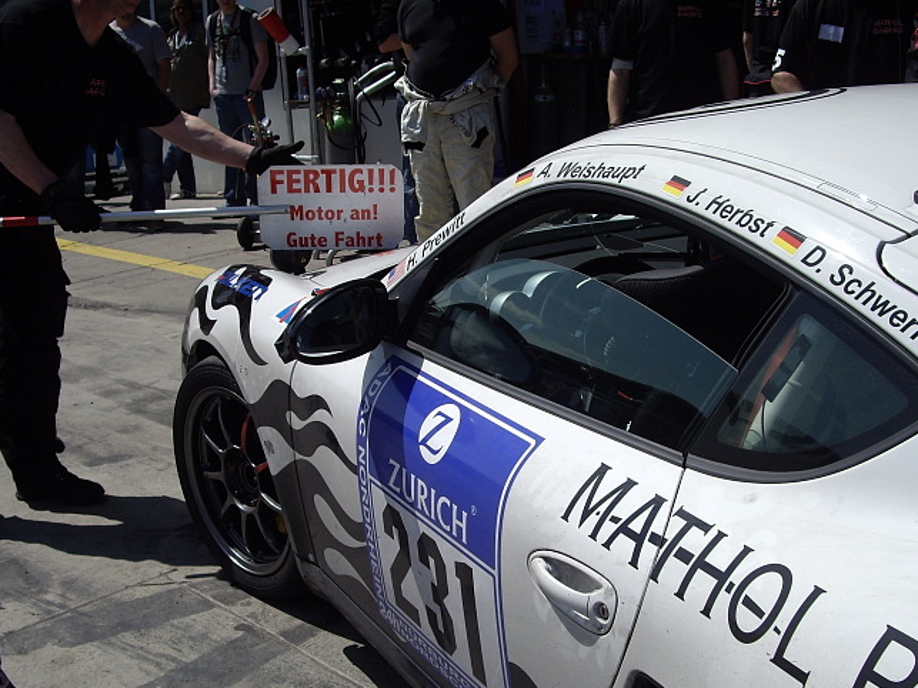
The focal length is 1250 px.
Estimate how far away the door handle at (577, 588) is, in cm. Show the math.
Edges: (528, 558), (614, 619)
Real size ≈ 14.3 cm
Size in the image = √((614 − 528)² + (619 − 558)²) = 105 px
Distance from the camera = focal length × real size / size in the image = 1250 × 14.3 / 105 = 170.2 cm
